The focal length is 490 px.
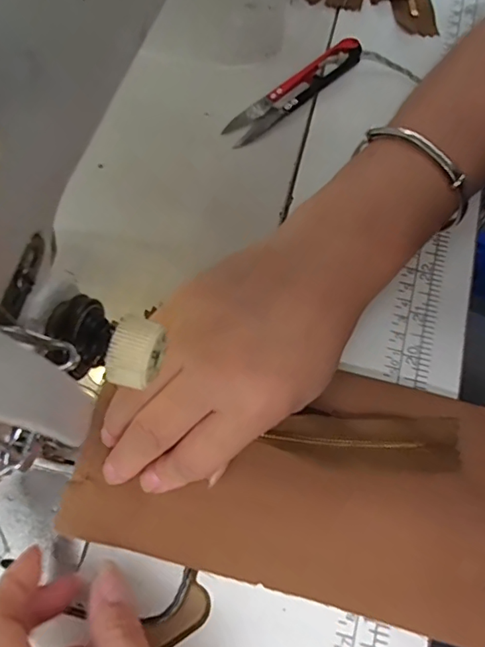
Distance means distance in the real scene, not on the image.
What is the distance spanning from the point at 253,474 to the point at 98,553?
0.085 meters

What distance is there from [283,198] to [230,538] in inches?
7.56

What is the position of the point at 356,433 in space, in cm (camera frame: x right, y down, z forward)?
(5.7, 5.5, 24.9)

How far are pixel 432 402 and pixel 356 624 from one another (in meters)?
0.112

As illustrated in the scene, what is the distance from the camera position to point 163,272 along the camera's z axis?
0.942 feet

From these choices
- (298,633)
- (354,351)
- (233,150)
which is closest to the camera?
(298,633)

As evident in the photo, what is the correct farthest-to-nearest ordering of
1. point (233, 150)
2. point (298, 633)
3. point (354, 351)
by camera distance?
point (233, 150) → point (354, 351) → point (298, 633)

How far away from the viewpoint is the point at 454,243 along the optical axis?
28.4 cm

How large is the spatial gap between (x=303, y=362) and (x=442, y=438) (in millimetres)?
97

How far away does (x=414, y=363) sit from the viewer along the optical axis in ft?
0.875

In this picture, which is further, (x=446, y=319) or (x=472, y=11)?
(x=472, y=11)

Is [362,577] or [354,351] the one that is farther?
[354,351]

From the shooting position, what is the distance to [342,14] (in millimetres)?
339

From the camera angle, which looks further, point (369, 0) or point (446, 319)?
point (369, 0)

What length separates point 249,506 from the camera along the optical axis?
24.5 centimetres

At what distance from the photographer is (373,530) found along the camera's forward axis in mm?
241

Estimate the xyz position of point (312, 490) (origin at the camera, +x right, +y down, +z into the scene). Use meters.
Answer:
(0.035, 0.083, 0.244)

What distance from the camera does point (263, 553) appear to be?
240 millimetres

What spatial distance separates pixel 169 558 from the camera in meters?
0.239

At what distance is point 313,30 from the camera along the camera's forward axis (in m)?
0.336

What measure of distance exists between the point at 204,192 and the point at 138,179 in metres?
0.042

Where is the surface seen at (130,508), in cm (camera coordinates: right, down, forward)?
(-5.5, 9.2, 24.5)
